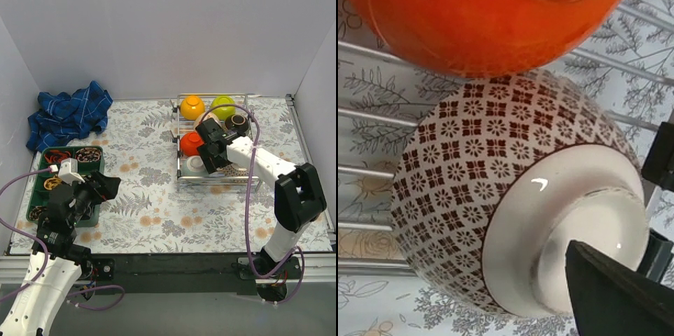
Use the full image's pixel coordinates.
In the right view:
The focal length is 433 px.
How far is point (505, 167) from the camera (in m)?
0.131
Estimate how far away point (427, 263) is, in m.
0.147
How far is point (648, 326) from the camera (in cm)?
8.7
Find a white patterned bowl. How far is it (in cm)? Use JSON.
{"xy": [506, 192], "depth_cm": 13.0}
